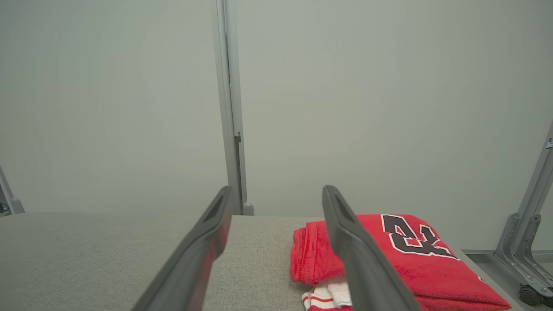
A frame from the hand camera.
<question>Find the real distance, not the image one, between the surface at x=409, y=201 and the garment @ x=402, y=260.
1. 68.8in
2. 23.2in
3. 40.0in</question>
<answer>2.</answer>
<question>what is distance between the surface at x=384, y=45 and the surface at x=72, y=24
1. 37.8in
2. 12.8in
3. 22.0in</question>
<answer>1.</answer>
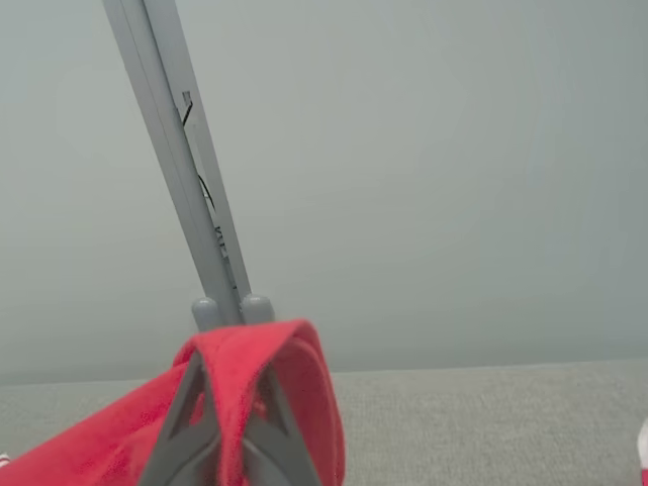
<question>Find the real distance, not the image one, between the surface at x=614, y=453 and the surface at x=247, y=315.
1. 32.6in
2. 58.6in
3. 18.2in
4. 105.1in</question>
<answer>3.</answer>
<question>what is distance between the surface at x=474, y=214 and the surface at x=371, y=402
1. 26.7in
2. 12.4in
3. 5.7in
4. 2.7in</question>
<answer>2.</answer>
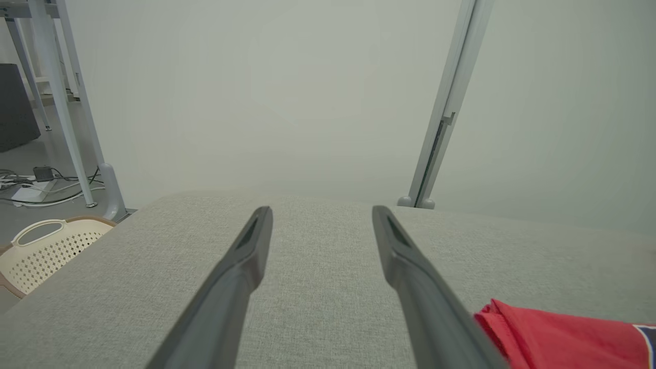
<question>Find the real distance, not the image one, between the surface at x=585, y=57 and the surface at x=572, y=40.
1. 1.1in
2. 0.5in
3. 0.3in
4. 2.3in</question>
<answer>4.</answer>
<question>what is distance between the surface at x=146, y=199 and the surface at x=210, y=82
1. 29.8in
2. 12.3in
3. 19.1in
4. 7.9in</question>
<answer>3.</answer>
